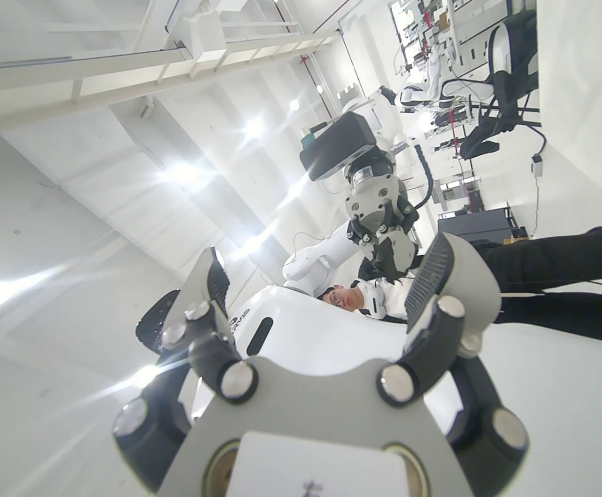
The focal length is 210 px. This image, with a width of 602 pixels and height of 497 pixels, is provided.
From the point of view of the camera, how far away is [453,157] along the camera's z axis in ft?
17.93

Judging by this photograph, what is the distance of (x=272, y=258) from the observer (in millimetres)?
6249

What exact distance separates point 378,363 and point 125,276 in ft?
20.01

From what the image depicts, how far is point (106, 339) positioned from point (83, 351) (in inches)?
13.90

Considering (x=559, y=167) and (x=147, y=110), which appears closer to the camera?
(x=559, y=167)

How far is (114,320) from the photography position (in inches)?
164.17

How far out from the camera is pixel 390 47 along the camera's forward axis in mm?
5215

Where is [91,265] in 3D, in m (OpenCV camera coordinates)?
(-4.468, 0.644, 4.122)

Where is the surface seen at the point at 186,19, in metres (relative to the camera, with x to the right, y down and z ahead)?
(-2.585, -4.145, 4.075)

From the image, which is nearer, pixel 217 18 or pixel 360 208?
pixel 360 208

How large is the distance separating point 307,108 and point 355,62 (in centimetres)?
177.7

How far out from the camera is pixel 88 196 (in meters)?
4.16

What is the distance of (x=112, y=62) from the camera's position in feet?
10.81

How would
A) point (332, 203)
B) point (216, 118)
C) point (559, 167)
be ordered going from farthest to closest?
point (332, 203) > point (216, 118) > point (559, 167)

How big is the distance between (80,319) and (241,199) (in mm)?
3796

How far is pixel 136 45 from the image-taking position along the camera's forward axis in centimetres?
418.3

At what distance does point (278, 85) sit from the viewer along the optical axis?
6093 mm

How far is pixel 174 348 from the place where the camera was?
75 millimetres

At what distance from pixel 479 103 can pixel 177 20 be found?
5735mm

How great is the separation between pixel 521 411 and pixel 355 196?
0.28m

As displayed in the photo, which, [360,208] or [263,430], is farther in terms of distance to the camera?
[360,208]

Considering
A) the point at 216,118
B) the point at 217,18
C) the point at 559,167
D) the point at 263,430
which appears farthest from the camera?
the point at 216,118

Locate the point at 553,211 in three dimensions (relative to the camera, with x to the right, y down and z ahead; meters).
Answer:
(2.845, -0.259, 2.545)
